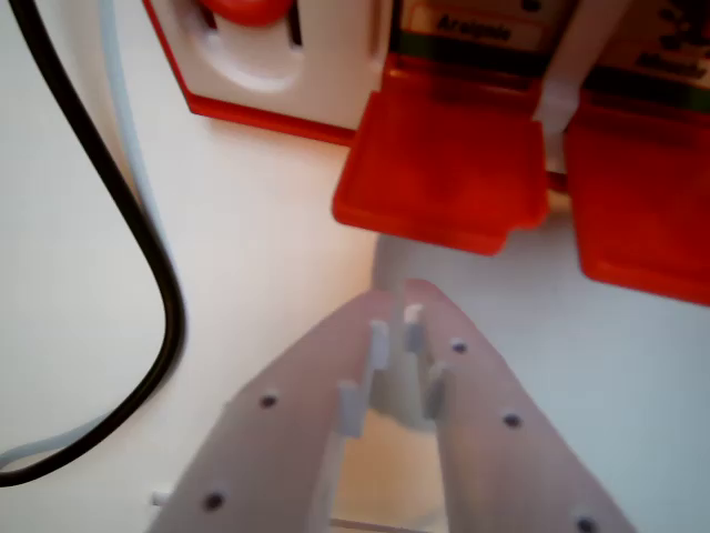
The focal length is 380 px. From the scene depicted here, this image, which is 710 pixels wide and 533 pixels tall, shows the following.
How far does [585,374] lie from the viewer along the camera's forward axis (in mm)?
95

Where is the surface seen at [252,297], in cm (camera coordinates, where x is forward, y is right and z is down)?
(10.6, -2.9, 1.2)

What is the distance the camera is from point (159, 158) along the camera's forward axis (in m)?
0.102

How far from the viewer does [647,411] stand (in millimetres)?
94

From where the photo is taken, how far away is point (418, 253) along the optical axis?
0.313ft

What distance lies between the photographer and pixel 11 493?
0.451ft

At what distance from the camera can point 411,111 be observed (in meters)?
0.063

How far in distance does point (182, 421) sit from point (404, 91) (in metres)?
0.113

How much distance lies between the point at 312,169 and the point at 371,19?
1.60 inches

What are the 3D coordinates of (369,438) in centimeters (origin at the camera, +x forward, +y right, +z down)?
(11.0, 0.3, 5.2)

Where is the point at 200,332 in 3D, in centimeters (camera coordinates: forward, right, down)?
(11.0, -4.6, 2.2)

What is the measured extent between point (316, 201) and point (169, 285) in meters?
0.047

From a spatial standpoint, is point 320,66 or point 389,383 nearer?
point 320,66

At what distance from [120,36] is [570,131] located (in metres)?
0.107

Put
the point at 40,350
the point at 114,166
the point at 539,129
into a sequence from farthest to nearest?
the point at 40,350 > the point at 114,166 > the point at 539,129

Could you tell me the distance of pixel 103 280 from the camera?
0.112 m

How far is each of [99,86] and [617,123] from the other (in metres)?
0.118

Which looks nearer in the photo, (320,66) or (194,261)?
(320,66)

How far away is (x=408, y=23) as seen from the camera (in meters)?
0.064

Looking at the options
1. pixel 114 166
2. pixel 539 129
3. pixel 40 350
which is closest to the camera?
pixel 539 129

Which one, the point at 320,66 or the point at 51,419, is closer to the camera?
the point at 320,66

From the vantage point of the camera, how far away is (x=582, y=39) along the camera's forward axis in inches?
2.19
